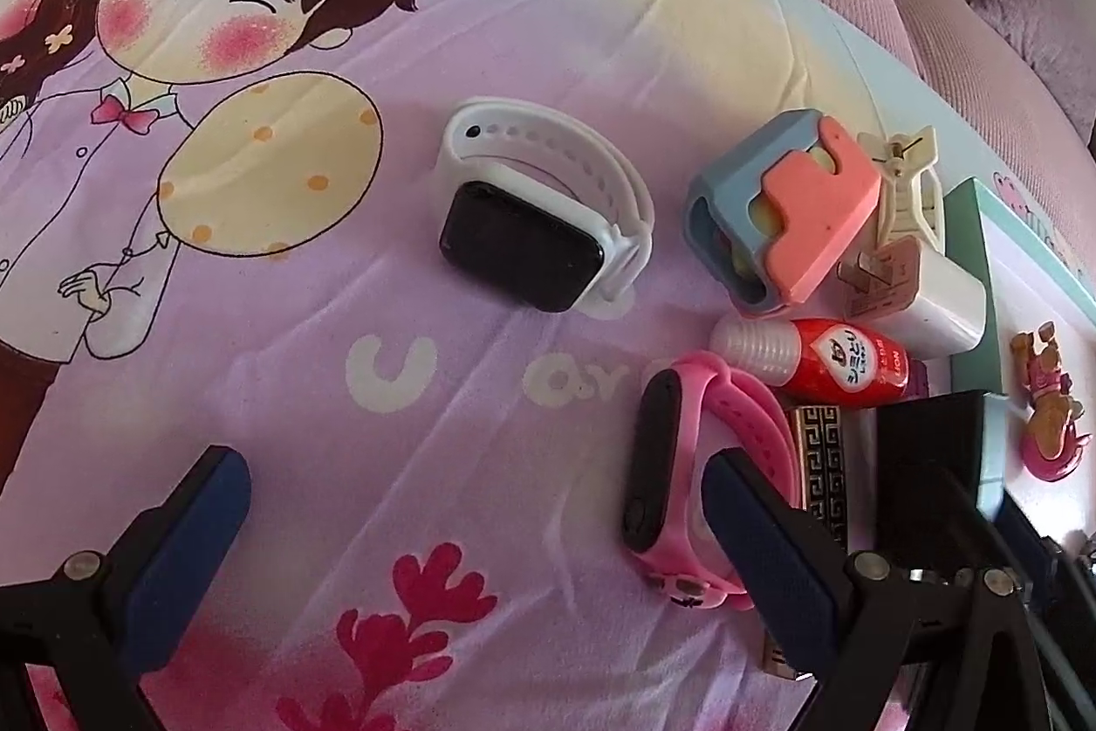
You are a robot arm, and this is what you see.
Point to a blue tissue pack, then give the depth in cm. I'd need a view that shows the blue tissue pack, and this one doesn't.
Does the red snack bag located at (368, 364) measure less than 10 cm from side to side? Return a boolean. I can't see the red snack bag here.
need width of the watch located at (545, 214)
In cm, please. I'd estimate 5.4 cm.
Locate any blanket and estimate the distance from the camera (cm). (318, 362), 12.3 cm
